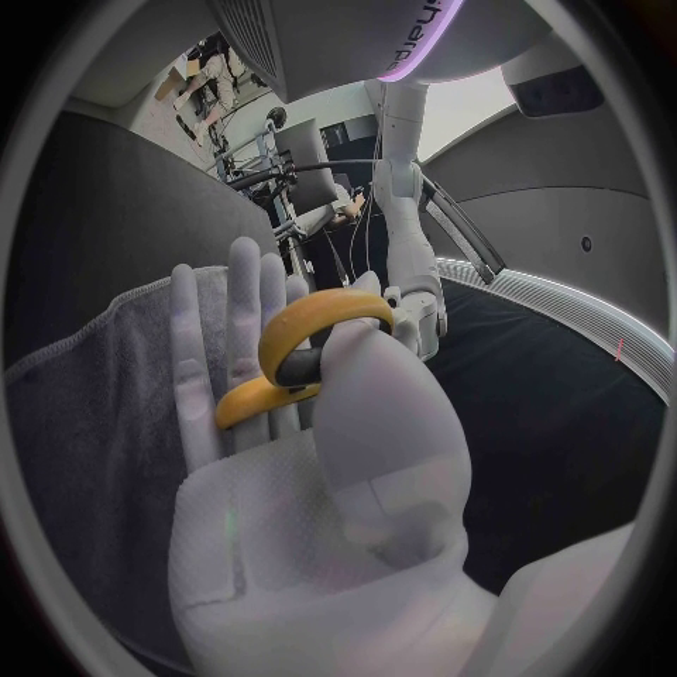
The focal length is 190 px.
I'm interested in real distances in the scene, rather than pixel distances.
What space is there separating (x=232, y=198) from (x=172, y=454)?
40.1cm

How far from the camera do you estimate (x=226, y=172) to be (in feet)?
3.423

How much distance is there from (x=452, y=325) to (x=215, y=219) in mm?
1763

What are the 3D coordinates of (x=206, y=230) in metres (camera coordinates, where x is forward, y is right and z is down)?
(0.226, -0.187, -0.127)

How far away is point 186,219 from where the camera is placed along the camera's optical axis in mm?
183

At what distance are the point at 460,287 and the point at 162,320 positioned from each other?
2504 mm

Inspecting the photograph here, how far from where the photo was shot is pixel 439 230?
1.948m

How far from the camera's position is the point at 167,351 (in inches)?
4.87

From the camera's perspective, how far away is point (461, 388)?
1015mm

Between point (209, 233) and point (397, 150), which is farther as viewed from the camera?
point (397, 150)

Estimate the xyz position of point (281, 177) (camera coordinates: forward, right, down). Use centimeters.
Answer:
(68.1, -22.3, -55.0)

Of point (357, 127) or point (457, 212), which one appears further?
point (357, 127)

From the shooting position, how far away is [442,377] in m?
1.158

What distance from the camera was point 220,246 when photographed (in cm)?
26.1

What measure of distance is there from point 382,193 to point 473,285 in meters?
1.991

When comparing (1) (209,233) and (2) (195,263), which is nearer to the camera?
(2) (195,263)

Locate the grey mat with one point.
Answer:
[100, 367]

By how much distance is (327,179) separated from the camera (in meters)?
1.137
